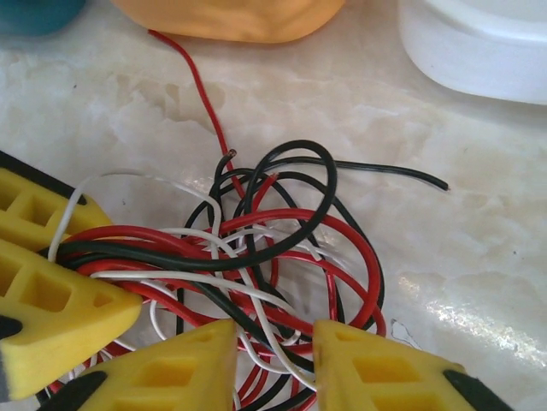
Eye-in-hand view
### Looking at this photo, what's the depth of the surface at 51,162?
approximately 0.212 m

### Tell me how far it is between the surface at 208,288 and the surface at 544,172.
approximately 0.148 m

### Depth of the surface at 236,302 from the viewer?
approximately 0.110 m

